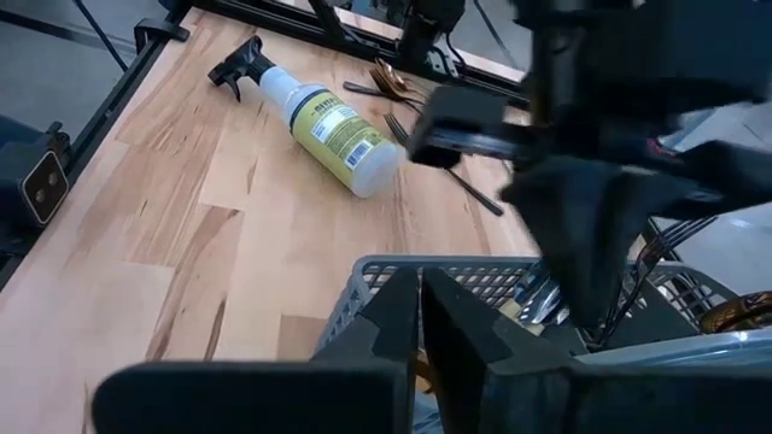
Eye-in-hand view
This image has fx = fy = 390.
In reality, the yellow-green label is 6 cm wide.
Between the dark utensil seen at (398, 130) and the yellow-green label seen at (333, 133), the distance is 16 cm.
